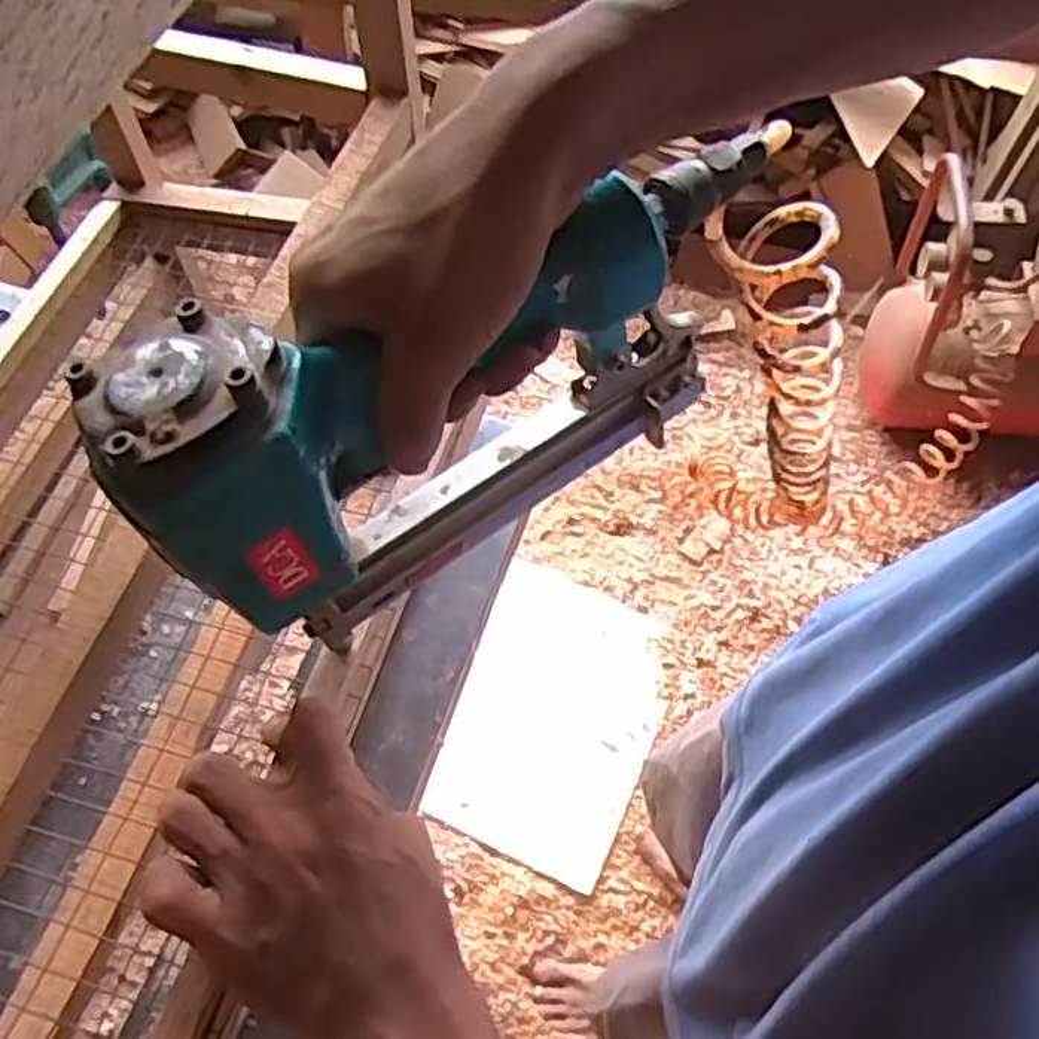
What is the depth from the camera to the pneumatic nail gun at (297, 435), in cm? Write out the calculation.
Opposite edges: (63, 377), (768, 162)
True span across the line of sight: about 27.3 cm
Span in pixels = sqrt((768 - 63)^2 + (377 - 162)^2) = 737 px
Focal length: about 910 px
Distance = focal length * true span / span in pixels = 910 * 27.3 / 737 = 33.7 cm
